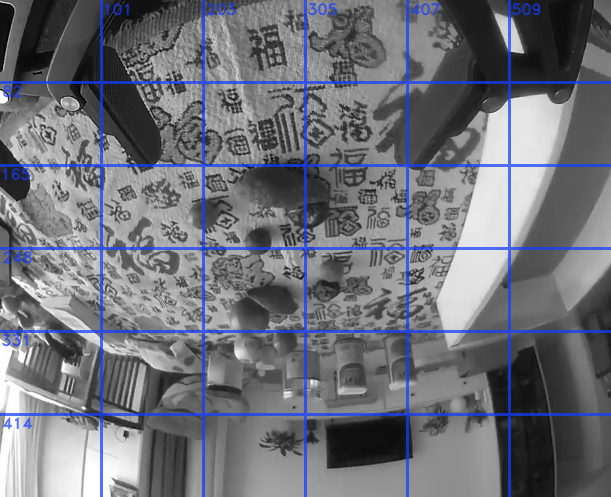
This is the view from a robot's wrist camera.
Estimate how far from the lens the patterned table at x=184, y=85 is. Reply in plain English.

The camera's distance to the patterned table at x=184, y=85 comes out to 8.1 in.

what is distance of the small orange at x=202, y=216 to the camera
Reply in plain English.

The photo places the small orange at x=202, y=216 at a depth of 11.9 in.

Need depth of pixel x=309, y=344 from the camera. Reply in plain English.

Pixel x=309, y=344 is at a depth of 25.2 in.

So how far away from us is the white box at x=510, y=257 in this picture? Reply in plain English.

Looking through the camera, the white box at x=510, y=257 is about 9.8 in away.

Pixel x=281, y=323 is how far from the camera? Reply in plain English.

The z-distance from the camera to pixel x=281, y=323 is 21.8 in.

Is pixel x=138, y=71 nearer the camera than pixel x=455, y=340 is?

yes

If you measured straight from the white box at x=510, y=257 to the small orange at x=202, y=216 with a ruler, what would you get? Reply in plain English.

Measured point to point, the white box at x=510, y=257 and the small orange at x=202, y=216 are 13.1 in apart.

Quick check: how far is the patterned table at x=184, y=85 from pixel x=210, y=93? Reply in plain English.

The distance of the patterned table at x=184, y=85 from pixel x=210, y=93 is about 1.0 in.

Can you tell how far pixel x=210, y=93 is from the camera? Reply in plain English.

From the lens, pixel x=210, y=93 is about 8.5 in away.

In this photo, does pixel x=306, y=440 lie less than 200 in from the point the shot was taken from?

yes

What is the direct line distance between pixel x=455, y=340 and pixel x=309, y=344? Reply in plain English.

Straight-line distance, pixel x=455, y=340 to pixel x=309, y=344: 13.2 in.

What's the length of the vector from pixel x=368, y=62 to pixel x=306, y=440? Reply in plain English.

The direct distance between pixel x=368, y=62 and pixel x=306, y=440 works out to 120.6 in.

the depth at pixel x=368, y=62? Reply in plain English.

The camera depth at pixel x=368, y=62 is 8.0 in.

